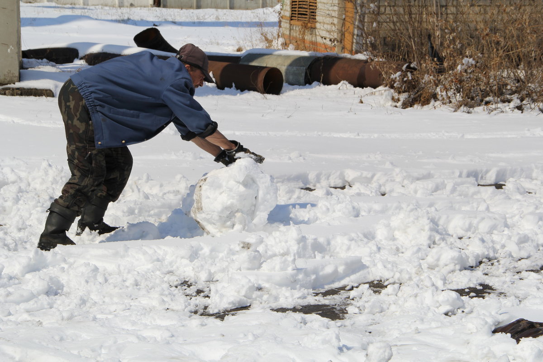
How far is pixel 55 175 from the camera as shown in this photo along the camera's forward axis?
28.0 ft

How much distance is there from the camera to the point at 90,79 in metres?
6.16

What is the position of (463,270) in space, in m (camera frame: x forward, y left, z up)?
(6.41, -1.05, -0.49)

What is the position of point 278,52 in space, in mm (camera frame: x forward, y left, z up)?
(22656, -136, 2489)

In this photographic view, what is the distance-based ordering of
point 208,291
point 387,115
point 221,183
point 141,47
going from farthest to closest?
point 141,47 → point 387,115 → point 221,183 → point 208,291

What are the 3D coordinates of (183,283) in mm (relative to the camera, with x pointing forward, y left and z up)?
(5906, 446, -517)

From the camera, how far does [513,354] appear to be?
4270 mm

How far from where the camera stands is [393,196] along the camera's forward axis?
8.77 metres

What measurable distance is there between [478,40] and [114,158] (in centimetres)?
1075

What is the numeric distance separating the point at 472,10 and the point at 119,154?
12361mm

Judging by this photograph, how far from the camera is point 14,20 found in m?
15.9

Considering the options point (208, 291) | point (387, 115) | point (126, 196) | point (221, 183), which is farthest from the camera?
point (387, 115)

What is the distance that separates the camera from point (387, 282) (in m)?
6.08

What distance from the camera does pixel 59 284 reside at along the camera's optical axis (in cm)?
562

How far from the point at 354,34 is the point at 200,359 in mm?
19254

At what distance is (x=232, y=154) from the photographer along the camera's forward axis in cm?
678

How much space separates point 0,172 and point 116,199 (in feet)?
5.82

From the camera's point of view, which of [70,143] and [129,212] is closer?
[70,143]

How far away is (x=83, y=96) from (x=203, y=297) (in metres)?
1.28

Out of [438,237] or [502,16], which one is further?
[502,16]

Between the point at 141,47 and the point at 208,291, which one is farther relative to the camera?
the point at 141,47

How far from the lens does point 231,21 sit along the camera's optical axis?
46.4 metres

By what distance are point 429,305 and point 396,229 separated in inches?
71.6
